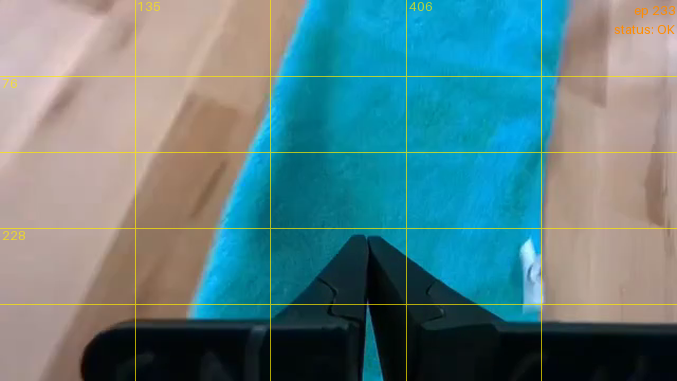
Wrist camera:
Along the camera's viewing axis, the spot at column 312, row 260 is 138mm out.
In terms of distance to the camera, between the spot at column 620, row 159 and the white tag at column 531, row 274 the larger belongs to the spot at column 620, row 159.
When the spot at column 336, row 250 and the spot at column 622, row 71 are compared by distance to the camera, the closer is the spot at column 336, row 250.
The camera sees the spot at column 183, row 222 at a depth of 131mm.
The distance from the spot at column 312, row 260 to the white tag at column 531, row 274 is 104mm.
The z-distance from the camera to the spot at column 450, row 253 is 154mm.
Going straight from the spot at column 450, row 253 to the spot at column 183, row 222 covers 113mm.
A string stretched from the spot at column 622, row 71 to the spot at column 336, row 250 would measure 222mm.
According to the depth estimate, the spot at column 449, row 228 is 157mm from the camera.
